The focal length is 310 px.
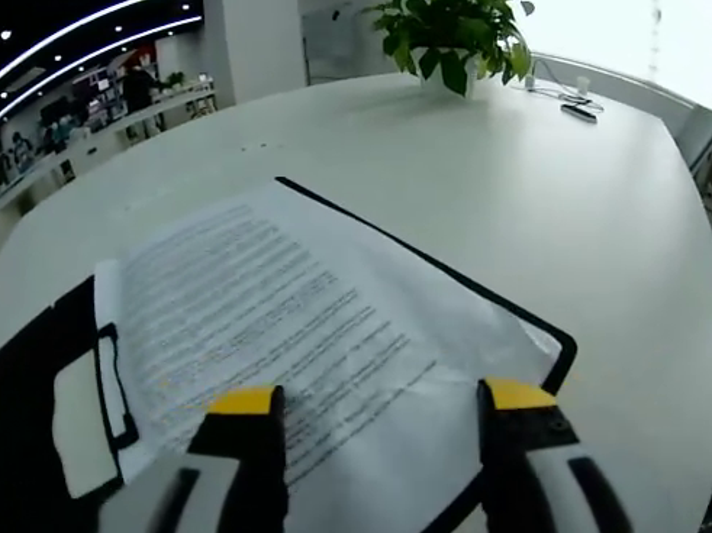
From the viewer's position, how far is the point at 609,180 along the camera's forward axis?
274mm

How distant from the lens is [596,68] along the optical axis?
1.175 meters

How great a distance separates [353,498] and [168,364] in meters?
0.117

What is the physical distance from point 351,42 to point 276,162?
2.957 m

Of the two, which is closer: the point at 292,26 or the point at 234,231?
the point at 234,231

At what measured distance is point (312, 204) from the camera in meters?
0.253

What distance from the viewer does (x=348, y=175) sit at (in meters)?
0.309

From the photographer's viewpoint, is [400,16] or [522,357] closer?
[522,357]

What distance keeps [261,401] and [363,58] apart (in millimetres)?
3167

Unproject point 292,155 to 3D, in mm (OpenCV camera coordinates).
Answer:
(-86, -144, 378)

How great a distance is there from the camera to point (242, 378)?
5.22 inches

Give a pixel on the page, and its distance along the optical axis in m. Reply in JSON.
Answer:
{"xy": [279, 320], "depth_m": 0.158}

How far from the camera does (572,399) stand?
111 millimetres

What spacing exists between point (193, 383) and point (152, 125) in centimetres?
483.4

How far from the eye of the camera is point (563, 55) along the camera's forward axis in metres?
1.314

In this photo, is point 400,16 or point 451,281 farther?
point 400,16

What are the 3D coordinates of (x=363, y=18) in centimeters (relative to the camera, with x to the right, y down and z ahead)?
(1.3, -235.4, 219.6)

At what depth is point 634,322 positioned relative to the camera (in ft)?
0.431
